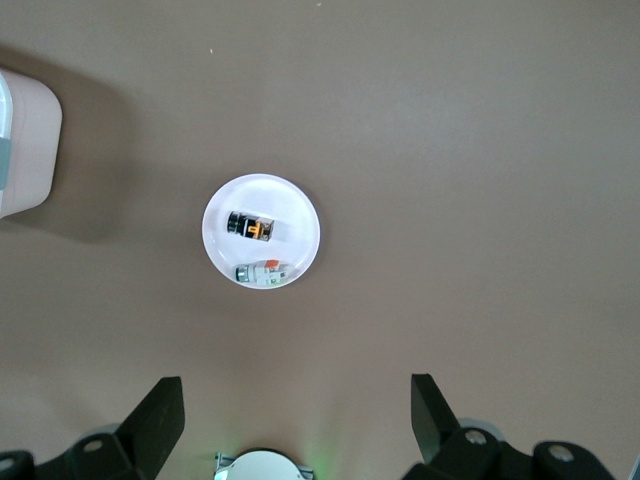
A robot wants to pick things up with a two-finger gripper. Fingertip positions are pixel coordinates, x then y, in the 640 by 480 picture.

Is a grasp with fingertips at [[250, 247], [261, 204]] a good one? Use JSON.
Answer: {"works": true}

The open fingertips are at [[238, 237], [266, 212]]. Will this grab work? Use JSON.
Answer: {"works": true}

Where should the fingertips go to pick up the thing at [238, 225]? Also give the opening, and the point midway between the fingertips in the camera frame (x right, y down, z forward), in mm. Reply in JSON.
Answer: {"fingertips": [[248, 239], [254, 209]], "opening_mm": 50, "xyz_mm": [-112, -26, 609]}

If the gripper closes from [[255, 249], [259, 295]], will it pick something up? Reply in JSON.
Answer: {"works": true}

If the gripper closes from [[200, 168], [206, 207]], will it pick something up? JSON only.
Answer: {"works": false, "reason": "finger_hits_object"}

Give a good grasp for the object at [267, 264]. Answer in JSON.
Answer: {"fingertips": [[251, 251], [254, 290]]}

